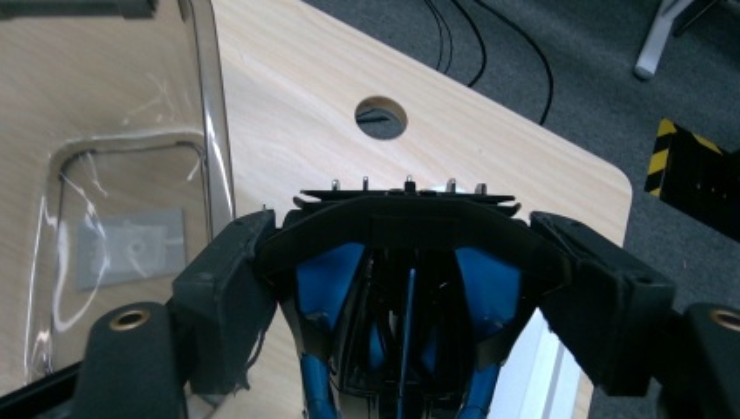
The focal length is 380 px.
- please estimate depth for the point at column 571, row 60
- 1.39 m
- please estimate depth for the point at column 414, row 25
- 1.32 m
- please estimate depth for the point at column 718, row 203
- 1.22 m
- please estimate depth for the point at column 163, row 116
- 0.32 m
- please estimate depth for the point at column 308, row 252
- 0.08 m
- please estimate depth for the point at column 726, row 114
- 1.42 m
